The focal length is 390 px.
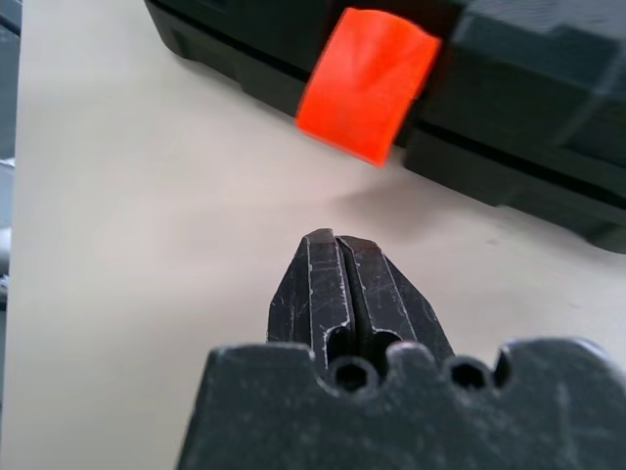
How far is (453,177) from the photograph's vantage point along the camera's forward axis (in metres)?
0.136

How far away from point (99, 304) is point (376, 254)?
0.091 meters

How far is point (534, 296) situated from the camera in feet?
0.403

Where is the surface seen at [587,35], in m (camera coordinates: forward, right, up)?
(0.097, 0.068, 0.048)

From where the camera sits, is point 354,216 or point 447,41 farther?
point 354,216

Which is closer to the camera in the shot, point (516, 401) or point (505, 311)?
point (516, 401)

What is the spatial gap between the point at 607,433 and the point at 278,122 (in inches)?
5.46

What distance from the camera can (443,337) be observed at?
0.064m

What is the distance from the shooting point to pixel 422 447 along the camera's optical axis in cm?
4.3

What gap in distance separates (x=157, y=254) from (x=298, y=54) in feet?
0.269

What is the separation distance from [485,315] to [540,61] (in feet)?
0.238

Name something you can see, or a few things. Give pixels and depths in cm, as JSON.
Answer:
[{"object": "latch", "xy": [367, 82], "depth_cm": 10.1}]

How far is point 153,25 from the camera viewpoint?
0.184 meters

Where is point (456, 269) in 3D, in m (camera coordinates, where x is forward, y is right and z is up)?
(0.127, 0.047, -0.013)

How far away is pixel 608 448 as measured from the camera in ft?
0.137

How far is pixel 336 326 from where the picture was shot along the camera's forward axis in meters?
0.064

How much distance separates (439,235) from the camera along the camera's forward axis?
0.132 metres
